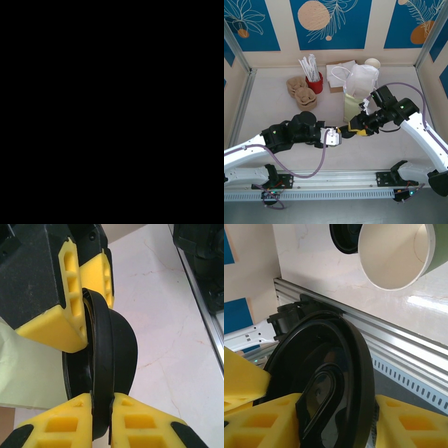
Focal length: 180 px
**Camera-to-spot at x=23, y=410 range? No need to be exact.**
It's roughly 46 cm from the lens.

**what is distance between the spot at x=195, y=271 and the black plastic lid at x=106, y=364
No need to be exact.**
39 cm or so.

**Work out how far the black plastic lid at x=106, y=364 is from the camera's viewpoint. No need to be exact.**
Close to 8 cm.

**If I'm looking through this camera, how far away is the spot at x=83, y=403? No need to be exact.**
The depth is 8 cm.

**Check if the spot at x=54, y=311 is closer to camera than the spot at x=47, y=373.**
yes

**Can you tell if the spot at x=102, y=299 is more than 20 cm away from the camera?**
no

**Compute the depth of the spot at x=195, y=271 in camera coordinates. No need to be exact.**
Estimated at 39 cm.

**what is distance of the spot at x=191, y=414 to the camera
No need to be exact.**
About 30 cm from the camera.

